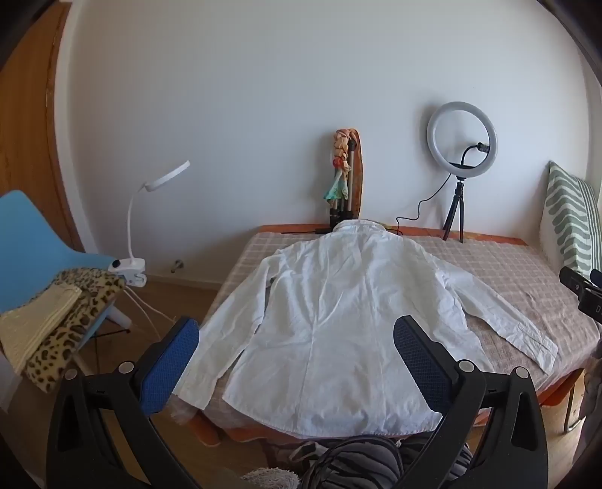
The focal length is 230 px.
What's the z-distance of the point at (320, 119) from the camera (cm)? 60.7
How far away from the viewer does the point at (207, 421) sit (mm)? 406
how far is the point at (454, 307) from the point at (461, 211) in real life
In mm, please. 399
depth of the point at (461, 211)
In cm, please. 60.7
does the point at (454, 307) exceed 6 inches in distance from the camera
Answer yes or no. Yes.
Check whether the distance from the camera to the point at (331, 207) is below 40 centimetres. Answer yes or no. No.
